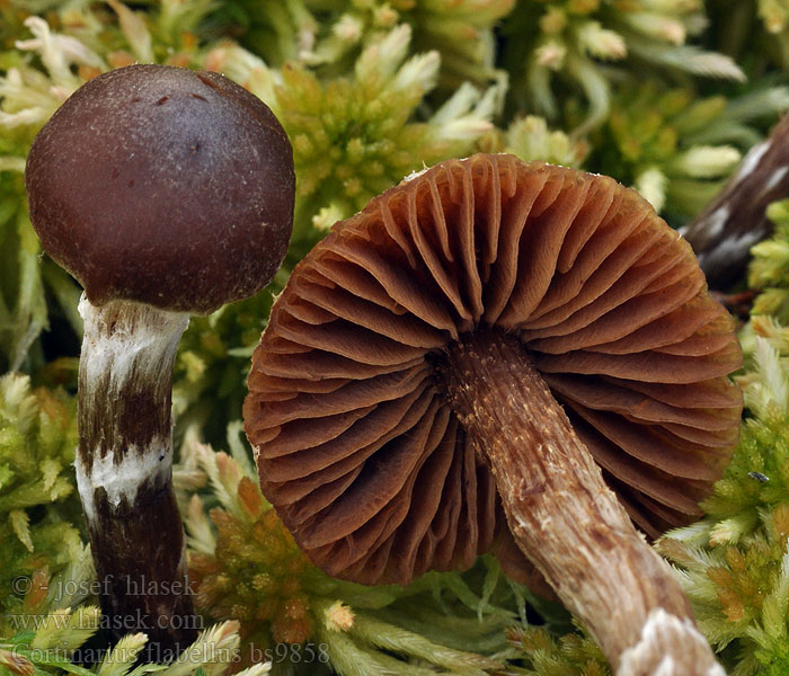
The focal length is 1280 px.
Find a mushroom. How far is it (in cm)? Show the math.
Position in the image: (143, 273)
Edge pixels: (121, 633), (170, 70)
Size in the image = √((170 − 121)² + (633 − 70)²) = 565 px
True size ≈ 2.8 cm
Distance from the camera = focal length × true size ÷ size in the image = 1280 × 2.8 ÷ 565 = 6.3 cm
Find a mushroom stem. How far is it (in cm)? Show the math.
Position in the image: (132, 471)
Edge pixels: (118, 302), (152, 657)
Size in the image = √((152 − 118)² + (657 − 302)²) = 357 px
True size ≈ 2.0 cm
Distance from the camera = focal length × true size ÷ size in the image = 1280 × 2.0 ÷ 357 = 7.2 cm
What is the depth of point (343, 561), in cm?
7.7
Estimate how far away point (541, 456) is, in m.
0.070
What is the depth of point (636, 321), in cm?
7.4
